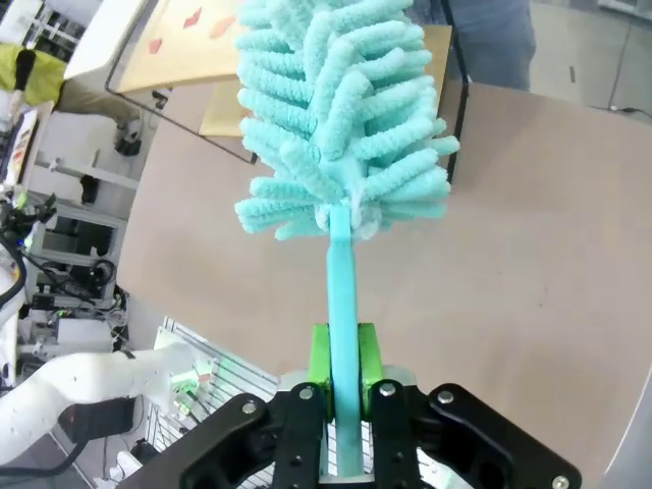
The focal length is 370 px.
Straight-line distance, pixel (228, 49) to the duster seen at (340, 132)? In inches, please.
Answer:
11.3 inches
Give me the depth of the duster seen at (340, 132). In inches, please.
Answer:
4.7 inches
Of pixel (595, 452) and pixel (228, 49), is the latter farther from the camera? Reply YES or NO.
Answer:
NO
I need the depth offset of pixel (548, 29) relative to pixel (507, 283), please. In inches, please.
Answer:
30.4 inches
Let me know the depth of pixel (161, 41). In inches, please.
Answer:
15.4 inches
What's the depth of pixel (531, 137) in this frame? In inches, please.
Answer:
19.7 inches
What depth would a depth sensor at the camera report for pixel (460, 308)? In inches, please.
Answer:
20.6 inches
If you stretched a string from pixel (531, 137) straight to pixel (460, 308), how long would it be? In inches, please.
Answer:
11.4 inches
